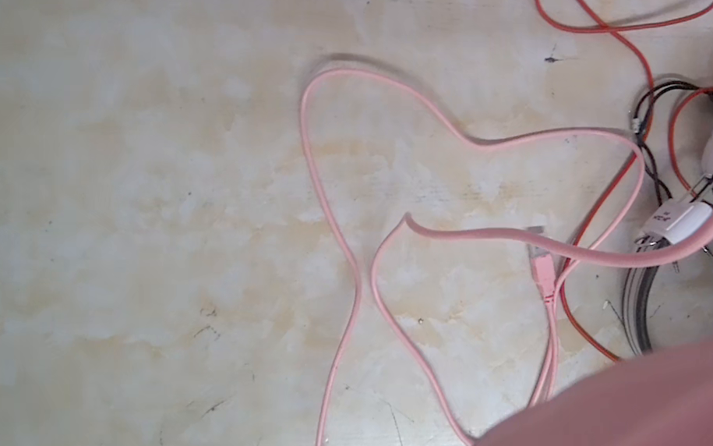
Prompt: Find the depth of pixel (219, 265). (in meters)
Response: about 0.371 m

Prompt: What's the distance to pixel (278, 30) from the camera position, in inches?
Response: about 14.6 in

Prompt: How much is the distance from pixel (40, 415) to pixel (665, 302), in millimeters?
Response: about 437 mm

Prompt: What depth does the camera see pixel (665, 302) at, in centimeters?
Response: about 37.6 cm

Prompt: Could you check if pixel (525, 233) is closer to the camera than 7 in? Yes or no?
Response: no

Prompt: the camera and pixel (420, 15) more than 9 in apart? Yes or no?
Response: yes

